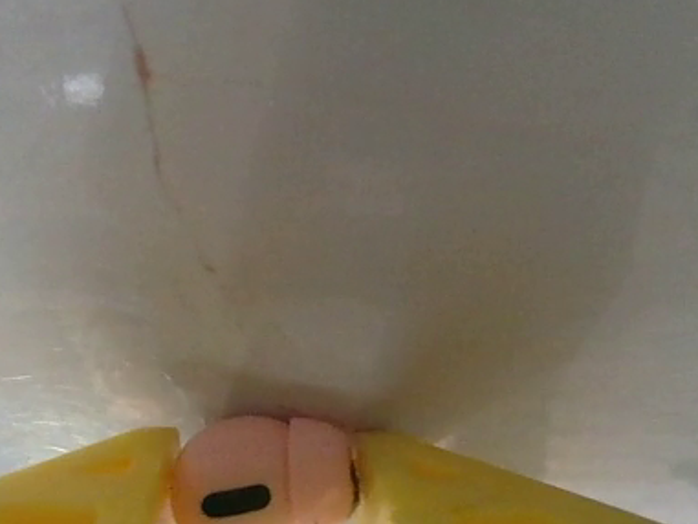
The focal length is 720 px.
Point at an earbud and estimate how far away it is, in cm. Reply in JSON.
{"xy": [259, 480], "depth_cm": 8.5}
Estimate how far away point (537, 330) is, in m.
0.072
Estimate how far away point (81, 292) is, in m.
0.081
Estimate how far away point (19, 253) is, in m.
0.079
